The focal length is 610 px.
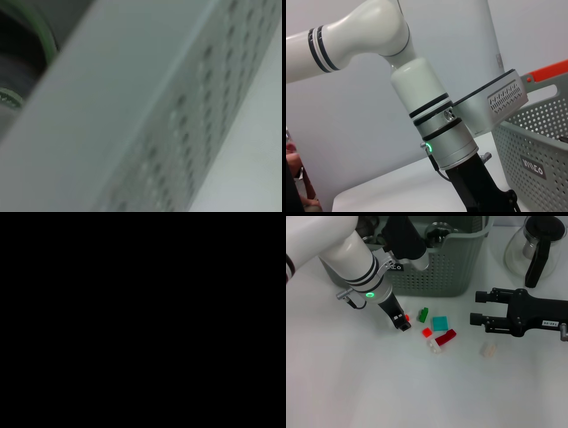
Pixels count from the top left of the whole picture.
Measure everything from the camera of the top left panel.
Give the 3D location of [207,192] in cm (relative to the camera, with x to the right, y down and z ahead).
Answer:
(2.3, 3.0, 21.0)

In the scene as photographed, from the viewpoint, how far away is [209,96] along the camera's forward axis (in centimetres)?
12.8

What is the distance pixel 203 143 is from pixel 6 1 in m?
0.076

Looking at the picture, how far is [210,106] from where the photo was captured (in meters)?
0.135

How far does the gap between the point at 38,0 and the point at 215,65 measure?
0.446 ft

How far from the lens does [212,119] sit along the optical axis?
0.493ft

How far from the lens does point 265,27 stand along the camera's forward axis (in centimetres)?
16.8

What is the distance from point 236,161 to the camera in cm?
21.3

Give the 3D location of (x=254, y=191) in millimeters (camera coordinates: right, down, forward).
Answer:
(39, 29, 209)

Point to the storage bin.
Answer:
[165, 106]

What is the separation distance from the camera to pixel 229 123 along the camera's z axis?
202 millimetres

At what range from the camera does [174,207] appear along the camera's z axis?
6.35 inches

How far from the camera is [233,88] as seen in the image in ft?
0.528
